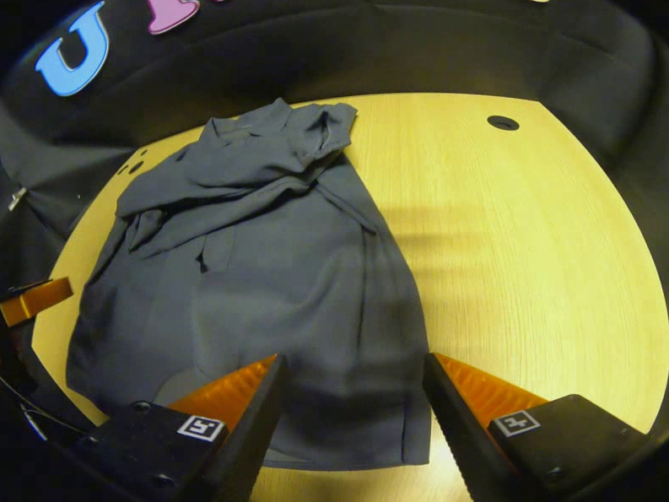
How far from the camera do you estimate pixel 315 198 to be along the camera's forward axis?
0.309 m

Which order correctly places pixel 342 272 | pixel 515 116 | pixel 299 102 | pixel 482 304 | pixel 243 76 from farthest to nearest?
pixel 299 102
pixel 243 76
pixel 515 116
pixel 342 272
pixel 482 304

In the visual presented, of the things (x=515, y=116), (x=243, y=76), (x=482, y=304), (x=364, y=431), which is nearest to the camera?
(x=364, y=431)

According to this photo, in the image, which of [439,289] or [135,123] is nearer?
[439,289]

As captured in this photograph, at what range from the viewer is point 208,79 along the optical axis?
403 millimetres

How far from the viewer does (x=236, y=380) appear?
11.5 cm

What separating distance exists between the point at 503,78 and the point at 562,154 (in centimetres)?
22.1

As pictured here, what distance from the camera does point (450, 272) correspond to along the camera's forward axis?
0.733ft

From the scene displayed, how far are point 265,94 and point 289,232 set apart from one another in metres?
0.406

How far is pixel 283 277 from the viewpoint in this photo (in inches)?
9.82

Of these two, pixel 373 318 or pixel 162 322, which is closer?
pixel 373 318

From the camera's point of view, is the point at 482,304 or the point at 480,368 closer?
the point at 480,368

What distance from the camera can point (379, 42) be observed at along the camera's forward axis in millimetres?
319

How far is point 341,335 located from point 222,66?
1.820 feet

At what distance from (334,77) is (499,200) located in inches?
15.66

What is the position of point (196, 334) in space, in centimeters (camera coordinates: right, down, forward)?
(-12.5, 8.5, 21.0)

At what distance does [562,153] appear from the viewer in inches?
10.71

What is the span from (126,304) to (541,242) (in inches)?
19.87

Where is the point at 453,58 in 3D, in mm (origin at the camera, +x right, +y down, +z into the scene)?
(205, -386, 325)

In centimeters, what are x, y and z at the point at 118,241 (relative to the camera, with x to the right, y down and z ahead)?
(-36.5, -1.5, 34.8)

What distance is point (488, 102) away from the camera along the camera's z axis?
37.8 centimetres

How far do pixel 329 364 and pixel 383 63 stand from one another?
52.0 cm

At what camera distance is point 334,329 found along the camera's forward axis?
8.14 inches
